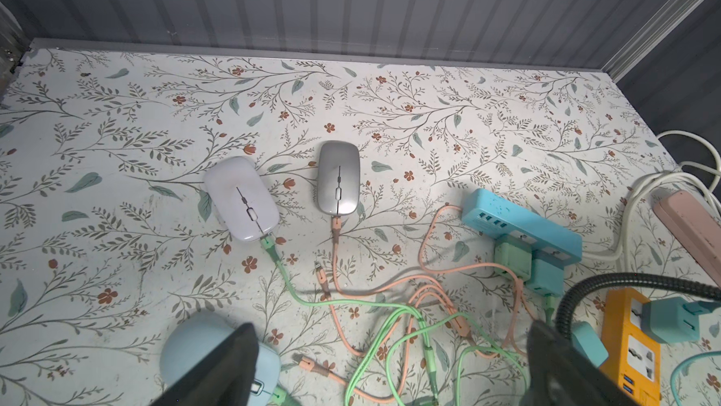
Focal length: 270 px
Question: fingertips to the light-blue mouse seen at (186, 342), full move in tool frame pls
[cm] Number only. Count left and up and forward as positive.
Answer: 18, -15, 10

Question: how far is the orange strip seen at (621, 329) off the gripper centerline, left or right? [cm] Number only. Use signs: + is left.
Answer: -29

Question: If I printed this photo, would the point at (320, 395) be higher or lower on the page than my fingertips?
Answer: lower

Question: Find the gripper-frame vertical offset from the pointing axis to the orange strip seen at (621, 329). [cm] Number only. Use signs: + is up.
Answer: -22

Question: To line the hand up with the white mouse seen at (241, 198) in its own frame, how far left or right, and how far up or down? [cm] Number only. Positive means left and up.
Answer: 17, -7

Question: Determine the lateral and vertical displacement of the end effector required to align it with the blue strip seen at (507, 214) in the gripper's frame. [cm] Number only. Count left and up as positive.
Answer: -15, -11

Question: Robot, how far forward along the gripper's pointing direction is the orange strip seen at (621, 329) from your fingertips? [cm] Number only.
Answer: 16

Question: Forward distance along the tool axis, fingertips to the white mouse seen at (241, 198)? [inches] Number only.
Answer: 8

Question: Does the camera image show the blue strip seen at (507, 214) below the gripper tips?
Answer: no

